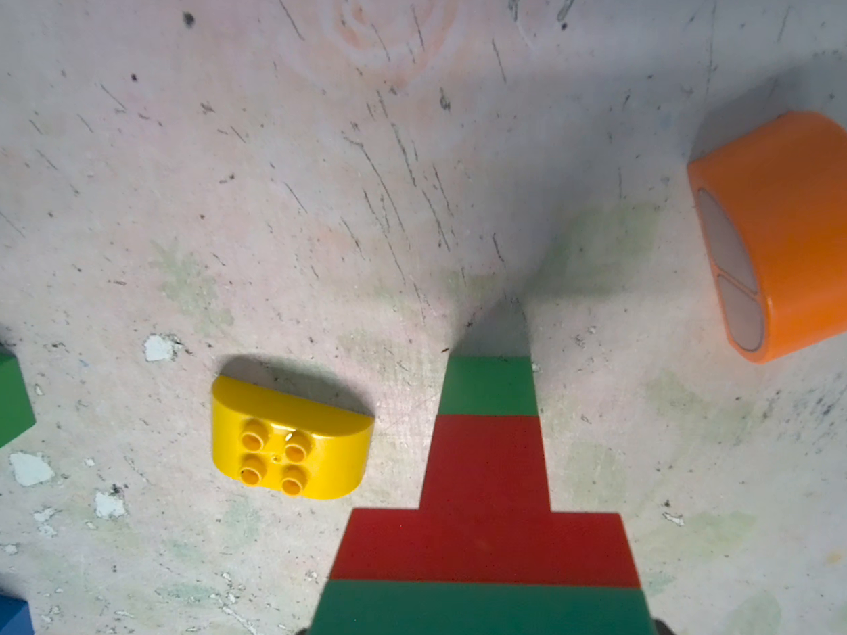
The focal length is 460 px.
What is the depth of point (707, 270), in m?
0.158
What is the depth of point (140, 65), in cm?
13.8
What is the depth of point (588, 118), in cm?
13.9
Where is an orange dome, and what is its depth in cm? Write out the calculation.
Pixel: (797, 236)
Endpoints: (753, 130), (834, 336)
Apparent size = √((834 − 753)² + (336 − 130)²) = 221 px
Real size ≈ 6.0 cm
Distance = focal length × real size ÷ apparent size = 460 × 6.0 ÷ 221 = 12.5 cm
